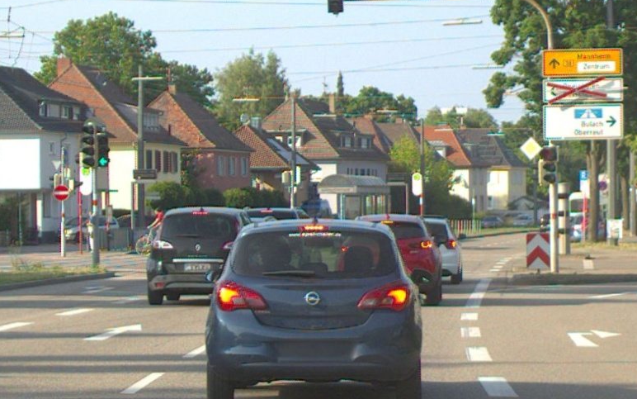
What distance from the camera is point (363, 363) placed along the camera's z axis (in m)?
21.2

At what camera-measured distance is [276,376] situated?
845 inches

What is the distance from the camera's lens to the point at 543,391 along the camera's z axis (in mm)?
24162

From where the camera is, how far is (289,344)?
2123 cm
